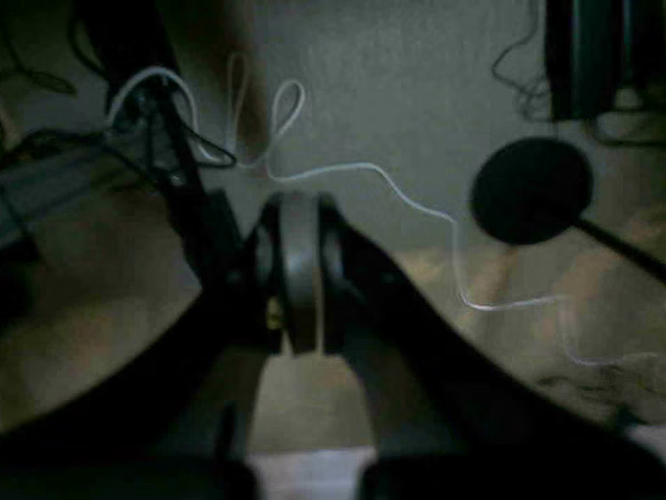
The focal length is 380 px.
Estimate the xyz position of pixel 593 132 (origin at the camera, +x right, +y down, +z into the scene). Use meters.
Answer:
(0.488, -0.221, 0.736)

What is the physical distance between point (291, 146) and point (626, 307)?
0.845 meters

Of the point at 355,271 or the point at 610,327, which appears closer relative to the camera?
the point at 355,271

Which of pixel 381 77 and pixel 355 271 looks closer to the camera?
pixel 355 271

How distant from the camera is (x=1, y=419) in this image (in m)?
1.081

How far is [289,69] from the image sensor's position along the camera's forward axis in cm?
68.1

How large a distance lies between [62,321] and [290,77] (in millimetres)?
813

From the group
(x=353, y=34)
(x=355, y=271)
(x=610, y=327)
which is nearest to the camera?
(x=355, y=271)

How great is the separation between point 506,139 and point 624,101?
20.7cm

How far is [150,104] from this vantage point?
660 millimetres

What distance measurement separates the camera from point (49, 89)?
0.683 m

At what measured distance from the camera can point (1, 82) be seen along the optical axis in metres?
0.676

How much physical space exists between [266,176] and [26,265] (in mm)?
616

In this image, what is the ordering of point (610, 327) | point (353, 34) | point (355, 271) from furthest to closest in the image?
point (610, 327) > point (353, 34) > point (355, 271)

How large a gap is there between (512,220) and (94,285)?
3.105 ft

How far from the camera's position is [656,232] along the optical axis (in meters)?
0.824

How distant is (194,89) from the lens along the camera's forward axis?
2.269 ft

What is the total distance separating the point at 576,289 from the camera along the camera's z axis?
889 mm

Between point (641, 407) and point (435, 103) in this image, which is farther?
point (641, 407)

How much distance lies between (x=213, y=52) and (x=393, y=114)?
1.127 ft

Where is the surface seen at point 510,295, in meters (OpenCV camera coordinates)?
(0.408, 0.105, 0.896)

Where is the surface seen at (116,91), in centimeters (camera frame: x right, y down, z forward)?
(-38.3, -28.1, 65.2)

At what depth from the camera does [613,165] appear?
30.08 inches
